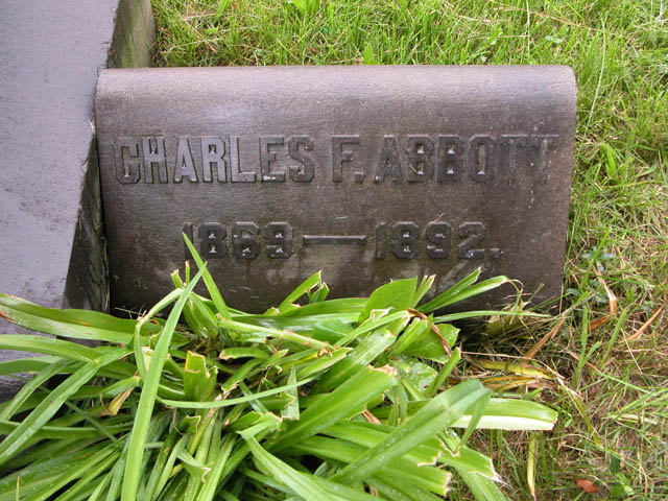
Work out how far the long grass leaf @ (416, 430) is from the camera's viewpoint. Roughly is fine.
approx. 0.78 meters

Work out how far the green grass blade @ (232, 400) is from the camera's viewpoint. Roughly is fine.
approx. 0.84 meters

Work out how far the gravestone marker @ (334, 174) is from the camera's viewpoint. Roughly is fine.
approx. 1.04 meters

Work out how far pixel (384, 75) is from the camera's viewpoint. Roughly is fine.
approx. 1.04 meters

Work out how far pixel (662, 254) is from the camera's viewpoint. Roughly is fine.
approx. 1.13 meters

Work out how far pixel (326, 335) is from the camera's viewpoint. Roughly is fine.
approx. 0.92 meters

